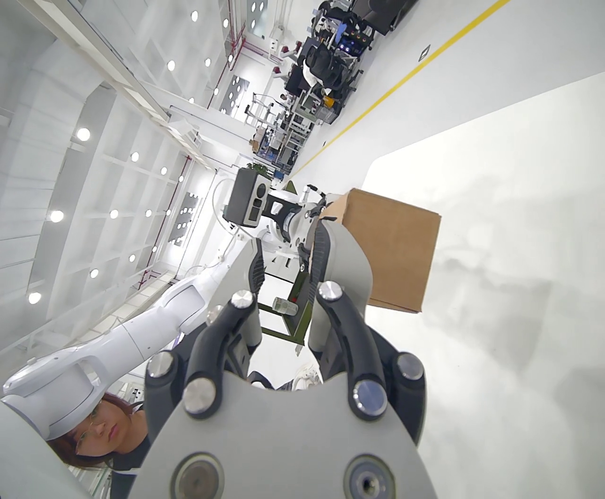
Question: Given 51cm, is the point at <454, 418> nearer the camera than that? (Y/N)
Answer: Y

Question: I want to know how far the point at <500, 341> is from the camera.
Answer: 23cm

Question: The point at <464, 202> further away than the point at <69, 114>? (Y/N)
Answer: N

Question: Is the point at <161, 68> further back in the scene than the point at <471, 127>? (Y/N)
Answer: Y

Question: How much is the distance from the point at <500, 341> to the point at <454, 418>?
Answer: 11cm

Question: So how far is the point at <129, 184> from the point at <464, 202>?
Answer: 583cm

